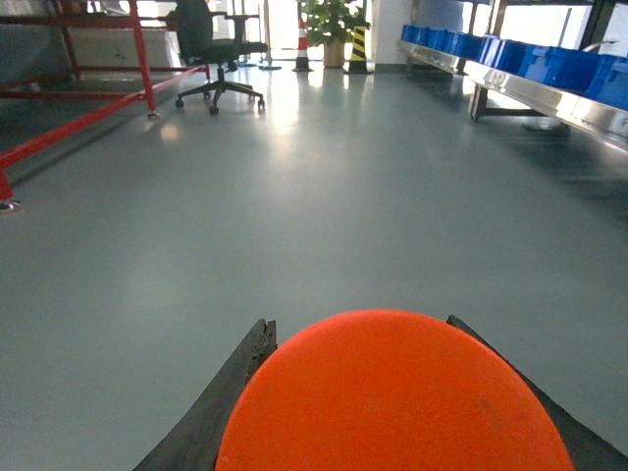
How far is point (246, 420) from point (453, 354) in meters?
0.036

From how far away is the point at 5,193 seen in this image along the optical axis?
1.427m

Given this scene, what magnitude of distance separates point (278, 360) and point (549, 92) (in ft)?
6.465

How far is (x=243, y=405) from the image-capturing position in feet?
0.215

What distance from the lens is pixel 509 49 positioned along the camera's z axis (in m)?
2.026

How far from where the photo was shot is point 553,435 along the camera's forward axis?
0.064m

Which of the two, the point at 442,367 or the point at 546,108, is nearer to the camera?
the point at 442,367

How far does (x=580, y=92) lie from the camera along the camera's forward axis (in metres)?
1.622

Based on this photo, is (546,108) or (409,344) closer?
(409,344)

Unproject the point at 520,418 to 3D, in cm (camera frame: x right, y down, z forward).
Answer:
(3.2, 2.9, 6.3)

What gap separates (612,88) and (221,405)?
5.854ft

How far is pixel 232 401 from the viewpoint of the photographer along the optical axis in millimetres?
70

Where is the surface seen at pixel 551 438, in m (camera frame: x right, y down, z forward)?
(0.037, 0.032, 0.063)

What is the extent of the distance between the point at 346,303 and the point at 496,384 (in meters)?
0.966

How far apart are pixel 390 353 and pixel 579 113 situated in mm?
1772

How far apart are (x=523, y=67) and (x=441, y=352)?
221.9 centimetres

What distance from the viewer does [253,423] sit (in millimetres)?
64

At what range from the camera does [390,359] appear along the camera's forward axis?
0.066m

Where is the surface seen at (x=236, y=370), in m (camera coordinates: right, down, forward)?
(-0.017, 0.025, 0.076)

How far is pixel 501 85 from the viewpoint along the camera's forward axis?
2.033m

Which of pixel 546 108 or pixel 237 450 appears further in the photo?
pixel 546 108
